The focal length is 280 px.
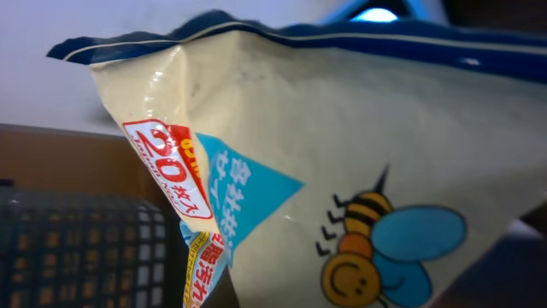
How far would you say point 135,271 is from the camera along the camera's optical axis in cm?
39.9

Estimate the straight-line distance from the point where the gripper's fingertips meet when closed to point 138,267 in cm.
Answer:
38.6

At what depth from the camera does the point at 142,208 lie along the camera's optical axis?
43.9 cm

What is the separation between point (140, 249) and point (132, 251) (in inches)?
0.42

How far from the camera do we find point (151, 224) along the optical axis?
16.71 inches

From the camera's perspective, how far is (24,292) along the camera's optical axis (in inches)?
12.63

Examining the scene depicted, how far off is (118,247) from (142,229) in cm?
3.8

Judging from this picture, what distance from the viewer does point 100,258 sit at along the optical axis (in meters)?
0.371

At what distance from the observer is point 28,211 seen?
13.53 inches

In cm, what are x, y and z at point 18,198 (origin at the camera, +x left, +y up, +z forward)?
(32.2, -5.9, 35.0)

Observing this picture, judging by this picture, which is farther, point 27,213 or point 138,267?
point 138,267

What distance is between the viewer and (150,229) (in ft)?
1.376

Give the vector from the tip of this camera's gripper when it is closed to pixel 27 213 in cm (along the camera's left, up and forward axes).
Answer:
(30.2, -4.1, 24.7)

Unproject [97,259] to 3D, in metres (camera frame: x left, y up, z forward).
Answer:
(0.233, -0.143, 0.368)

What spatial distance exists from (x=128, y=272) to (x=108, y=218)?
0.082 meters

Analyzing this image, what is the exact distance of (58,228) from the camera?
0.351 meters

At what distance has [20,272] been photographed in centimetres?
32.0

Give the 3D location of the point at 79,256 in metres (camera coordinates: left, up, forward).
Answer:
(0.248, -0.134, 0.357)

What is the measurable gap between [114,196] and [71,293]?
0.470ft

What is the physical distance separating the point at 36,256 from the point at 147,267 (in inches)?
5.31

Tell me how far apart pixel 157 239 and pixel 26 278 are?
0.152 metres
